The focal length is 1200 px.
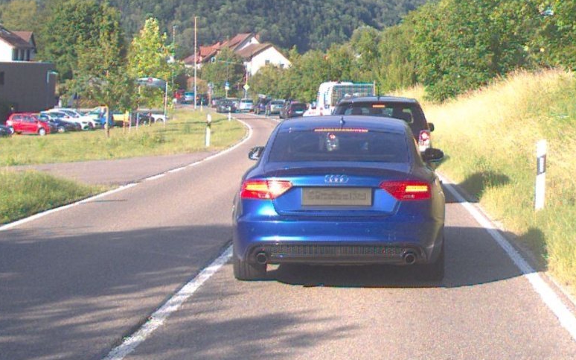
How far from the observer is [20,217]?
16.3 meters

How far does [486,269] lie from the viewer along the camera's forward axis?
11.2 metres

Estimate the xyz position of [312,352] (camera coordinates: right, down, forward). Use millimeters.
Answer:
(164, 1024, 7638)

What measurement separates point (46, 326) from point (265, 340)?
64.0 inches

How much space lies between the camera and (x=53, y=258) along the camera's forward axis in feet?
39.6

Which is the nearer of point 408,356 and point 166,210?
point 408,356

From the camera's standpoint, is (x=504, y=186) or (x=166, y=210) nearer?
(x=166, y=210)

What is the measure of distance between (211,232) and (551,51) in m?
18.9

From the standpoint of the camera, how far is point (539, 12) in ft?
111

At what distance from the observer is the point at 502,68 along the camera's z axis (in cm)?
6303

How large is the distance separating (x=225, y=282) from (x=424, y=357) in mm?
3364

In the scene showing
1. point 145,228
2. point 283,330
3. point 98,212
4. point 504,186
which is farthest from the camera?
point 504,186

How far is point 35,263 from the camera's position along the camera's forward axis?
11723mm

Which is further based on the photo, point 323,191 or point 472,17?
point 472,17

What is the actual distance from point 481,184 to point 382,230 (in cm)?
1152

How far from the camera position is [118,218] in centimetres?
1605

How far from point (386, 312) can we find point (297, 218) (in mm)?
1141

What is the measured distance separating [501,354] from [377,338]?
0.88 meters

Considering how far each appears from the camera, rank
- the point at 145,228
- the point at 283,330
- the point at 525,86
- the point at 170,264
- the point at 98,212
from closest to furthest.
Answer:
the point at 283,330 → the point at 170,264 → the point at 145,228 → the point at 98,212 → the point at 525,86

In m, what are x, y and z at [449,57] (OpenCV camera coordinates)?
(8.64, -6.29, 64.18)

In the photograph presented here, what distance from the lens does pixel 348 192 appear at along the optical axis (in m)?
9.74

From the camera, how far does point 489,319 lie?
8.58m

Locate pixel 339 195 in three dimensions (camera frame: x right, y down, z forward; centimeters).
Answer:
(42, 12, 965)
